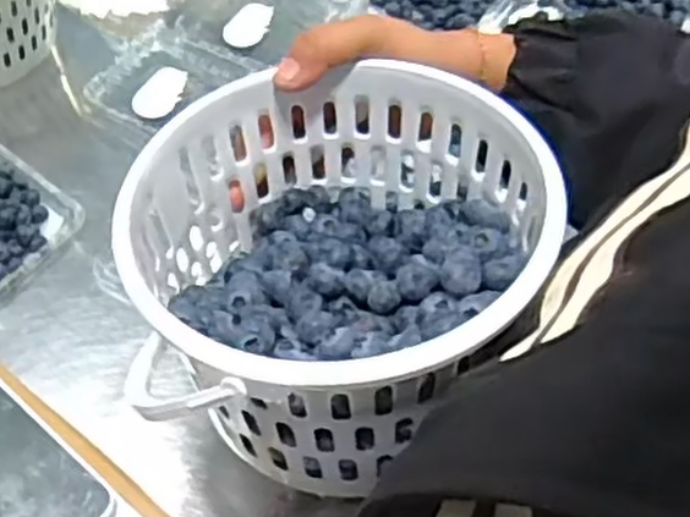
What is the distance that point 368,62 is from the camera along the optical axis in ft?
1.28

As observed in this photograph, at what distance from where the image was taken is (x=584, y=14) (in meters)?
0.88

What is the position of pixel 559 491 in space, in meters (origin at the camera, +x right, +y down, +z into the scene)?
(0.043, 0.047, 0.188)

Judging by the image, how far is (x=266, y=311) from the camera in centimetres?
35.3

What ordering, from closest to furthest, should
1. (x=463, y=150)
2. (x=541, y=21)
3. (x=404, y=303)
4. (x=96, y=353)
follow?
(x=404, y=303)
(x=463, y=150)
(x=96, y=353)
(x=541, y=21)

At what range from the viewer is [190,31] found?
32.10 inches

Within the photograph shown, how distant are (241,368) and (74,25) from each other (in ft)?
2.07

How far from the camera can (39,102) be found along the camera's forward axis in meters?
0.79

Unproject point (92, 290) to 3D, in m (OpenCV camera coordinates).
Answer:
(-0.200, 0.025, 0.663)

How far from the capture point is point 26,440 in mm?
515

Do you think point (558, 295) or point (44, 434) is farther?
point (44, 434)

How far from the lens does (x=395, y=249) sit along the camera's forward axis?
1.265 feet

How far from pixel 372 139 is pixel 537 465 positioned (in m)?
0.25

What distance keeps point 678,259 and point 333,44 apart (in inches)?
8.03

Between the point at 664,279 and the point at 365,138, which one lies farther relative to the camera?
the point at 365,138

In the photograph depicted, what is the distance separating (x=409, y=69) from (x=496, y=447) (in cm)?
21.9

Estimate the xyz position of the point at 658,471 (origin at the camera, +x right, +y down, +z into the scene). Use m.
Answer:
(0.060, 0.041, 0.181)

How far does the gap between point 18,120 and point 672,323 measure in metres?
0.68

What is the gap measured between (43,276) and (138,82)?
0.759ft

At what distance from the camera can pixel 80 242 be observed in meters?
0.68

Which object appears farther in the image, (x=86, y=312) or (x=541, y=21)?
(x=541, y=21)

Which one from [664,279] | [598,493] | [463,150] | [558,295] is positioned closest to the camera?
[598,493]

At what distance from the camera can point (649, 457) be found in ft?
0.60
